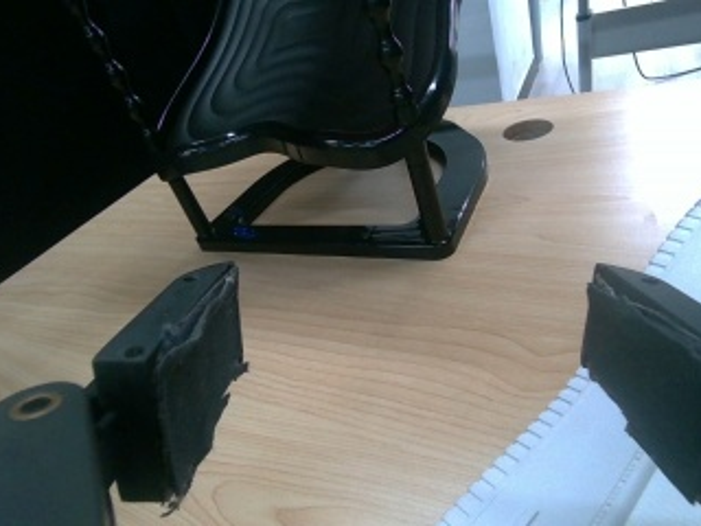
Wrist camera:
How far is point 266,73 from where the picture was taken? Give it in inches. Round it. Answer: It's roughly 16 inches from the lens.
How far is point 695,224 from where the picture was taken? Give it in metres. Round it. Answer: That's 0.15 metres.
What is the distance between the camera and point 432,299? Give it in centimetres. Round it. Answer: Close to 32 centimetres.
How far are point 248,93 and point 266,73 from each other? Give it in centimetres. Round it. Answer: They're about 2 centimetres apart.
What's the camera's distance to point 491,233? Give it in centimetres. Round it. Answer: Somewhere near 36 centimetres.
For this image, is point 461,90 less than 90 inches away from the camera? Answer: Yes
